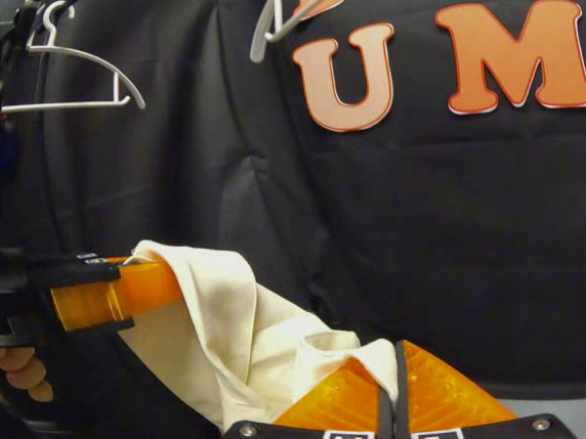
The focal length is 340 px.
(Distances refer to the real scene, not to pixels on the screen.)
Judging from the image, how far is the point at (267, 222) from the point at (562, 150)? Close to 37.6 inches.
Based on this photo, what's the distance between the point at (484, 319) and the point at (443, 186)? 20.7 inches
Do you think the point at (484, 319) or the point at (417, 4) is closer to the camera? The point at (417, 4) sits closer.
Estimate how far from the lens the point at (562, 150) is. 23.0 inches or so.
Could you estimate how far the point at (267, 222) is from the camera? 45.5 inches.
Say the depth of the point at (453, 118). I'd estimate 29.6 inches.
Is the point at (443, 186) or is the point at (246, 141) the farther one from the camera? Probably the point at (246, 141).
